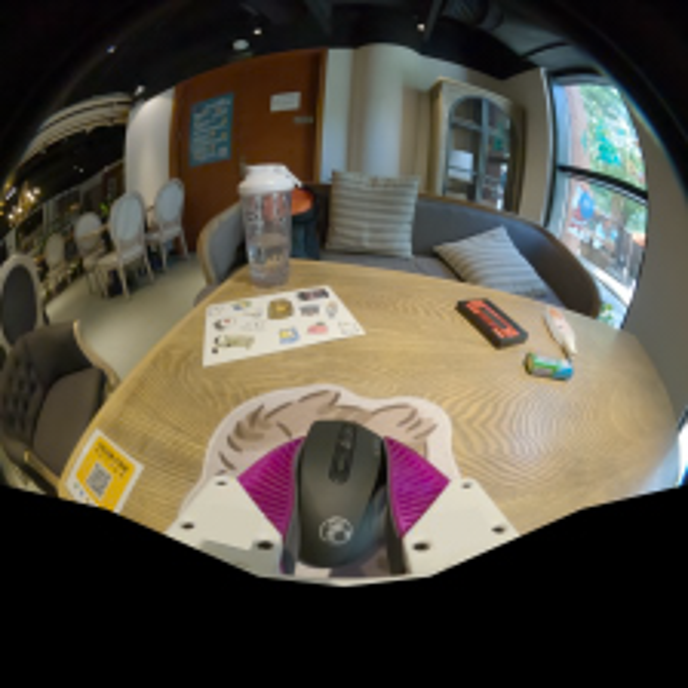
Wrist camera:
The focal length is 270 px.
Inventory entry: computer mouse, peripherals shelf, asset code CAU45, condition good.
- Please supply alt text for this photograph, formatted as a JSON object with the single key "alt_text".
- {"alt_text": "Wide-angle view of a computer mouse between purple gripper fingers above a table, with a sofa and striped cushions behind."}
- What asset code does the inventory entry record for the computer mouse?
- The recorded asset code is CAU45.
- Along the viewing direction, how far away is the round wooden tabletop at (x=370, y=354)?
- ~13.3 inches
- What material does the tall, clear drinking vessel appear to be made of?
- It appears to be made of transparent plastic.
- Am I right that the point at (x=468, y=320) is closer to the camera than the point at (x=339, y=124), or not? Yes or no?
- Yes
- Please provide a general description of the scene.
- The photograph shows an indoor seating area, possibly a café, viewed from just above a table on which several small items rest. A cushioned sofa stands on the far side of the table, with pale chairs to the left and a bright window to the right.
